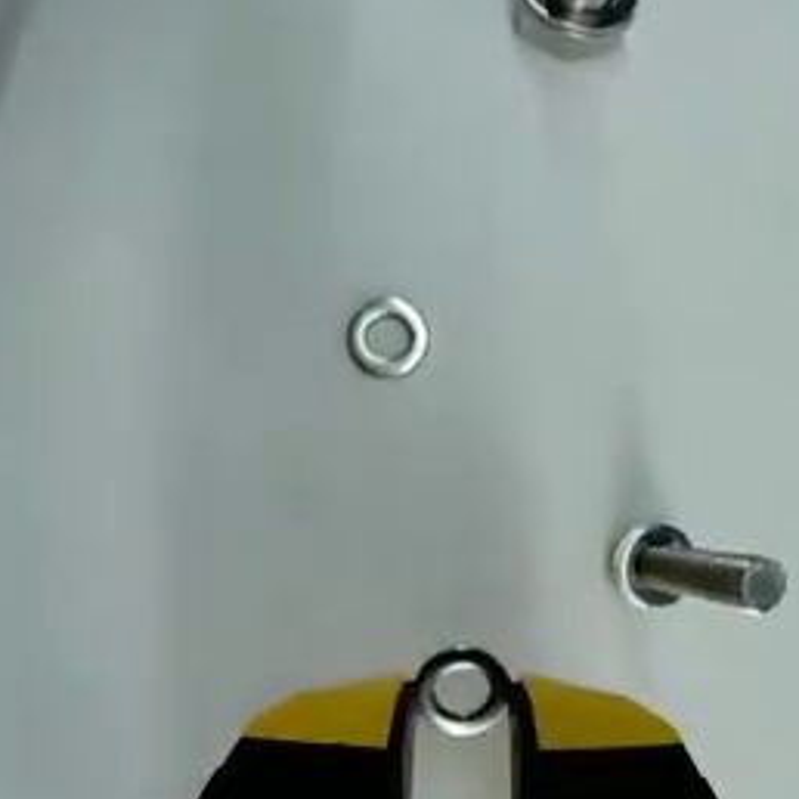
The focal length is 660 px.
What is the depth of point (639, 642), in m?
0.146
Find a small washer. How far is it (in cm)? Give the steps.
Position in the image: (388, 311)
Edge pixels: (360, 311), (417, 368)
Span in pixels = √((417 − 360)² + (368 − 311)²) = 81 px
True span ≈ 2.0 cm
Depth = focal length × true span / span in pixels = 660 × 2.0 / 81 = 16.3 cm
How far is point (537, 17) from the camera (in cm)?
16.5
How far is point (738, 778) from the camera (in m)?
0.139
